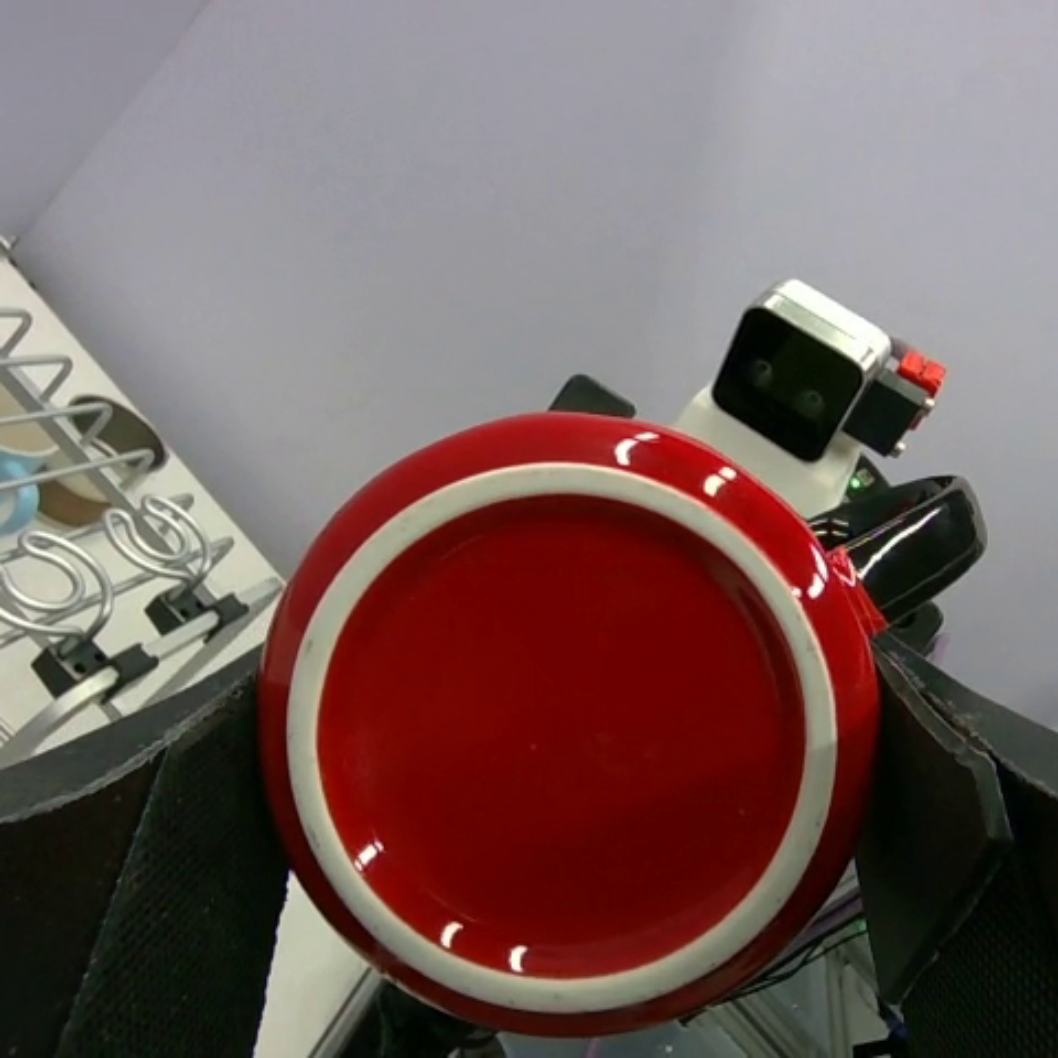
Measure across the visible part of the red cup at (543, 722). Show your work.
Physical size: about 8.1 cm
Edges: (261, 691), (870, 758)
Size in the image = sqrt((870 - 261)^2 + (758 - 691)^2) = 613 px
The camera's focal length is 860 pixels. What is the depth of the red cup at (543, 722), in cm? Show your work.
Depth = focal length * physical size / size in the image = 860 * 8.1 / 613 = 11.4 cm
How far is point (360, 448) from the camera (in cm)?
86.3
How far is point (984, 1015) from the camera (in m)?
0.089
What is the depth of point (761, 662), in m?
0.113
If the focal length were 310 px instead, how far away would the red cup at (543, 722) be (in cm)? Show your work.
Depth = focal length * physical size / size in the image = 310 * 8.1 / 613 = 4.1 cm
